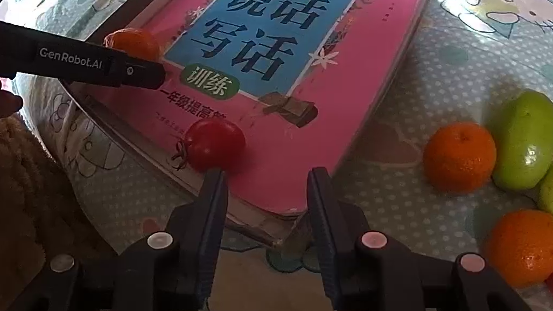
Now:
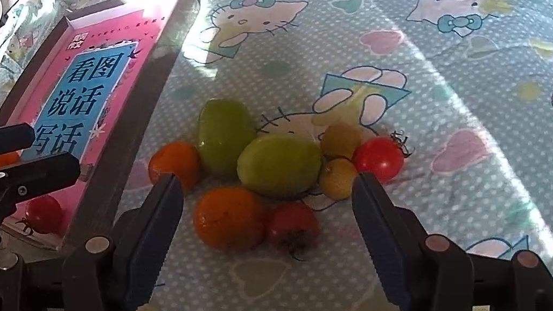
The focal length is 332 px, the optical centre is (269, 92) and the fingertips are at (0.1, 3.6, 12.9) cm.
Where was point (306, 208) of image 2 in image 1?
out of view
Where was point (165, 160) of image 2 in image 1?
[473, 149]
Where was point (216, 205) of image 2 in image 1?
[544, 236]
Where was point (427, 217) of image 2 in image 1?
out of view
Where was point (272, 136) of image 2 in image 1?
out of view
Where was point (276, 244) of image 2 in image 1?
out of view
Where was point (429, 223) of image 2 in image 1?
out of view
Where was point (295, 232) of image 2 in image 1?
out of view
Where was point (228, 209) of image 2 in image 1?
out of view
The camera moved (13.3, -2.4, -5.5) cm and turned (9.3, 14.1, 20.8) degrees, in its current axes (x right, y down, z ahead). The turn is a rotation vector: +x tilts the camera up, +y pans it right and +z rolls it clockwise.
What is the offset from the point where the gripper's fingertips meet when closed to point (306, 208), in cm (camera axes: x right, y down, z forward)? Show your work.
Match in image 1: out of view, so can't triangulate
Estimated depth ≈ 16.9 cm
Right of the camera ≈ 2.0 cm
Down from the camera ≈ 6.2 cm
Offset = (right, down, depth) - fingertips = (2.0, 6.2, 16.9) - (0.1, 3.6, 12.9) = (1.9, 2.6, 4.0) cm
Between the fingers? no
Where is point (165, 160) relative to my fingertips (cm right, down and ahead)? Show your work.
Match in image 1: (473, 149)
Lens distortion: too large to triangulate
Estimated depth ≈ 20.1 cm
Right of the camera ≈ -6.7 cm
Down from the camera ≈ 4.4 cm
Offset = (right, down, depth) - fingertips = (-6.7, 4.4, 20.1) - (0.1, 3.6, 12.9) = (-6.8, 0.8, 7.2) cm
Between the fingers? no
